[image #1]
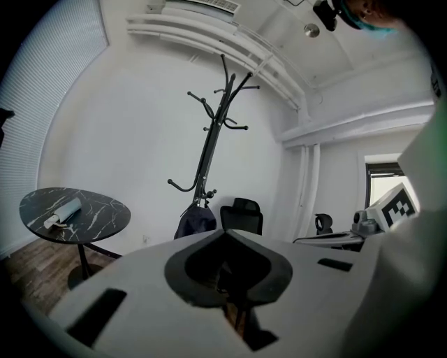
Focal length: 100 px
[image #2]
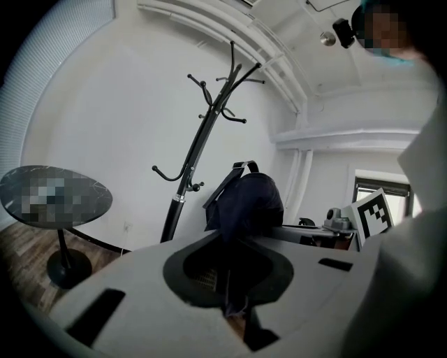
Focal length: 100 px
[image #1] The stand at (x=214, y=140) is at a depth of 431 mm.
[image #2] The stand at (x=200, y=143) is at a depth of 381 mm.
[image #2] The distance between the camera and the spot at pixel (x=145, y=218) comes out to 812 mm.
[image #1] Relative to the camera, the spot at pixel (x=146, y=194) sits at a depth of 832 mm.
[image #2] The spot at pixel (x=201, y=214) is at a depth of 1096 mm.
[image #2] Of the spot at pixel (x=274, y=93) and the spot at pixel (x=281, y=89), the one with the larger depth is the spot at pixel (x=274, y=93).
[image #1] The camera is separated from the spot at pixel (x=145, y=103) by 802 mm.
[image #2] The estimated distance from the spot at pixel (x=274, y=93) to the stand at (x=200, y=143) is 2055 mm.
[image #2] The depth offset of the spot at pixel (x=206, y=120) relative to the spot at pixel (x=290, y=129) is -1270 mm.
